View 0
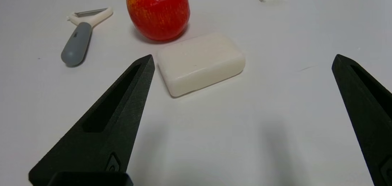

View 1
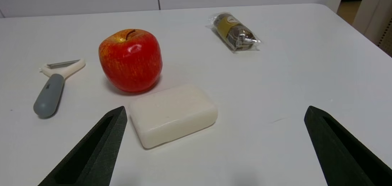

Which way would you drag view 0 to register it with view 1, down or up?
down
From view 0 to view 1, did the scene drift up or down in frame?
down
